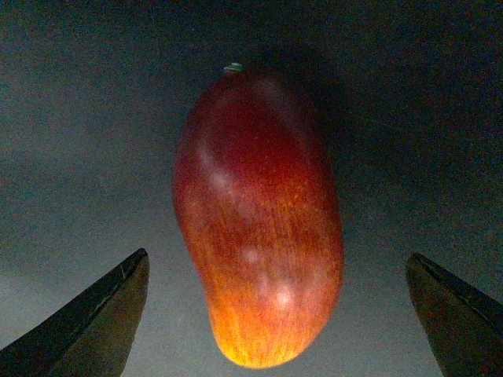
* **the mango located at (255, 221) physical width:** 6 centimetres
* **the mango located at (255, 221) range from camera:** 10 centimetres
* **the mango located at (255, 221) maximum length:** 11 centimetres
